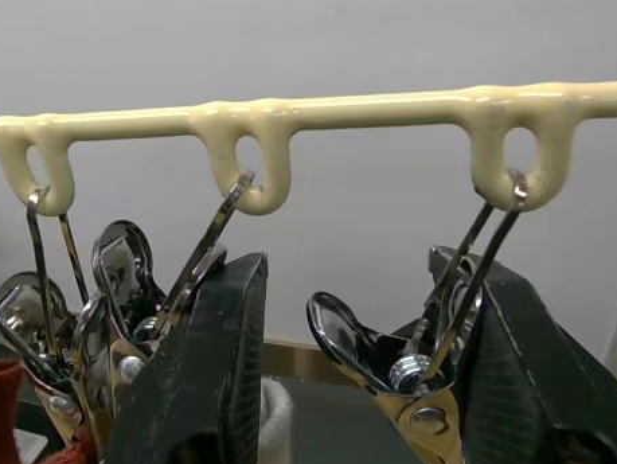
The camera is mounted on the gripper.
1. Guess how far the clip at <418, 394> is from the lens.
83mm
2. Quick one: depth of pixel <202, 311>?
75mm
3. Not the pixel distance, the real one: how far is the clip at <418, 394> from pixel <472, 378>?
9mm
4. Length of the straight line joining pixel <442, 370> and pixel <79, 375>?
74mm
5. Is pixel <406, 377> less than 100mm from the camera?
yes
6. Where along the depth axis is pixel <472, 378>, counting from the camera?
79mm
7. How far off is pixel <406, 377> from pixel <202, 311>?
34mm
8. How far off is pixel <561, 86> from pixel <226, 159>?
53mm
